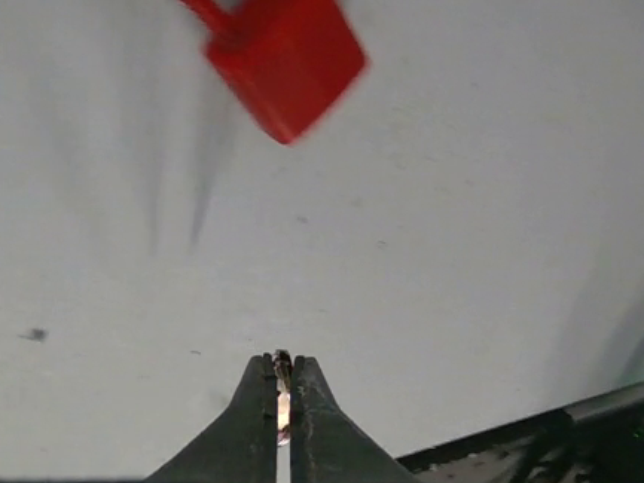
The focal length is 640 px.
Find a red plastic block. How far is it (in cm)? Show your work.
Location: (283, 52)
Opposite edges: (240, 99), (337, 2)
Span in the image = sqrt((337 - 240)^2 + (99 - 2)^2) = 137 px
True span: about 3.3 cm
Depth = focal length * true span / span in the image = 640 * 3.3 / 137 = 15.4 cm
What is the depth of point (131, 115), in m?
0.16
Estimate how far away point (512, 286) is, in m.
0.30
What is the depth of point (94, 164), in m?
0.17
